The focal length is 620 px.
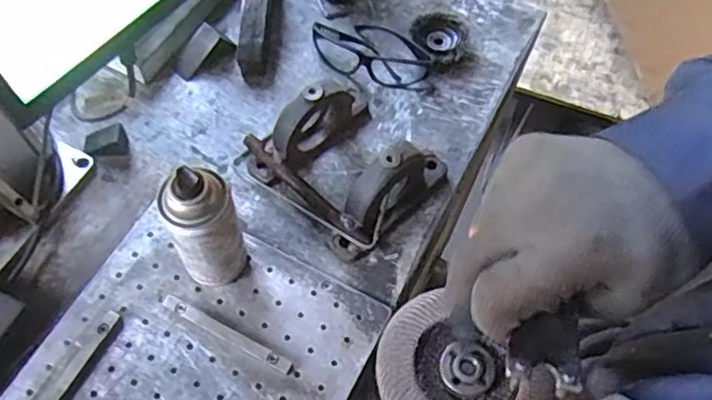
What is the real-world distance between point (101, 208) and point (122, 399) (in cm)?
20.6

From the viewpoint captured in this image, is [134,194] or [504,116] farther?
[504,116]

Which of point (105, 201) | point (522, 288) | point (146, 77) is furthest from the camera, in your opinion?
point (146, 77)

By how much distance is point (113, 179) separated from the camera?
67.1 centimetres

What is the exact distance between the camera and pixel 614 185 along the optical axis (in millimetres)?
278

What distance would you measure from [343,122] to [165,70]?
238 mm

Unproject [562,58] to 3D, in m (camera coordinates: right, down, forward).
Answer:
(0.394, -0.270, 1.182)

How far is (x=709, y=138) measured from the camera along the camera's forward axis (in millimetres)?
293

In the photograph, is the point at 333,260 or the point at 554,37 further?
the point at 554,37

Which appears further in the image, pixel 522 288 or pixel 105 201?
pixel 105 201

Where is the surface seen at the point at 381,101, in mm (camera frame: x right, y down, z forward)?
(31, -116, 733)

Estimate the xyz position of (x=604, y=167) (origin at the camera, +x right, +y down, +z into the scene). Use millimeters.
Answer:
(115, -15, 287)

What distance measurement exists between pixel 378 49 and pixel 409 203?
0.228m

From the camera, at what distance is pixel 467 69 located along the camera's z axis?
0.758 meters

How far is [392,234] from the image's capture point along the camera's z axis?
651 millimetres

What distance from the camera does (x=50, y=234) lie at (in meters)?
0.640

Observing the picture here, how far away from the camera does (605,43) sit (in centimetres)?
118.4

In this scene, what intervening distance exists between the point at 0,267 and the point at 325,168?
0.341m

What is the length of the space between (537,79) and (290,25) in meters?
0.552

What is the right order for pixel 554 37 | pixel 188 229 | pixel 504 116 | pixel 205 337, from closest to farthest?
pixel 188 229
pixel 205 337
pixel 554 37
pixel 504 116

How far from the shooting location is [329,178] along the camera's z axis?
26.85 inches

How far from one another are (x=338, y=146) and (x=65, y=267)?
31.1 centimetres

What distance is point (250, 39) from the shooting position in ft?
2.392
